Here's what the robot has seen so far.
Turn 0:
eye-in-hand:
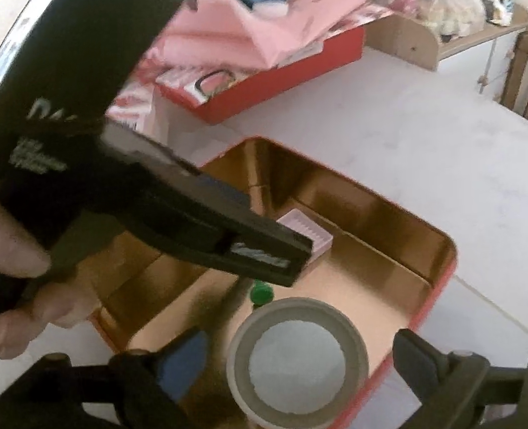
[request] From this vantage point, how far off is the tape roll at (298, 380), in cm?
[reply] Roughly 18.5 centimeters
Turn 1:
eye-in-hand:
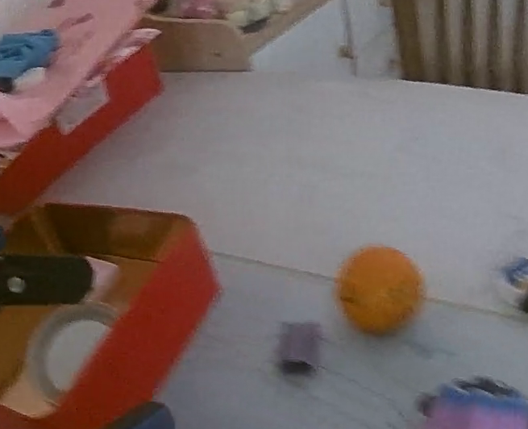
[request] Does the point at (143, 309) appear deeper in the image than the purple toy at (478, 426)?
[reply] Yes
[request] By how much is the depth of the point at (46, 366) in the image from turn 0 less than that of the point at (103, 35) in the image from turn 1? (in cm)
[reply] 54.3 centimeters
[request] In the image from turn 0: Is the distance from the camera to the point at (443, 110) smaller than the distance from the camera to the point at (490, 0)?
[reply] Yes
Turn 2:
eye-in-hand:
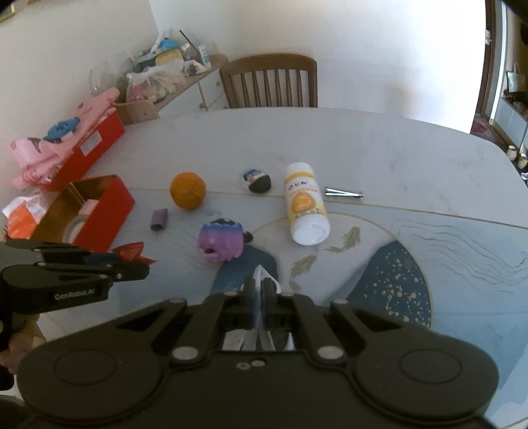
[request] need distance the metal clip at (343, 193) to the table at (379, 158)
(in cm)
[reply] Roughly 11.6 centimeters
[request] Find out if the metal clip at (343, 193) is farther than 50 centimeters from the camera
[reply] No
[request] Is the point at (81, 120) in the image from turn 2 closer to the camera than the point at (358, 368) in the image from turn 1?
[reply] No
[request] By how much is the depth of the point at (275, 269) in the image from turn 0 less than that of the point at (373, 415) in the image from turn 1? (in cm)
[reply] 18.2 centimeters
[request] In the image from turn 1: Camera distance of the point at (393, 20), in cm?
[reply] Roughly 115.5 centimeters
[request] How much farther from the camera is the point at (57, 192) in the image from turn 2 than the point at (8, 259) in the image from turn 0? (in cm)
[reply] 38.2 centimeters
